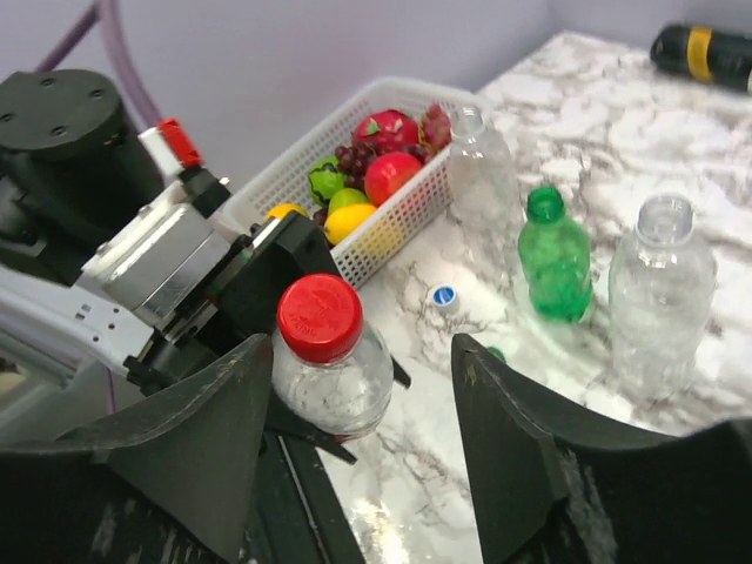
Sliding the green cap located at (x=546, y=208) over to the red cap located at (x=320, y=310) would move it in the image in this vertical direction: down.
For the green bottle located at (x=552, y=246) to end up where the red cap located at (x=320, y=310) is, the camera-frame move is 169 mm left, 42 mm down and 223 mm back.
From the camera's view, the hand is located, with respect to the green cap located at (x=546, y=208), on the left.
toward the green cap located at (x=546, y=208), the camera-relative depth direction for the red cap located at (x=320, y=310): farther
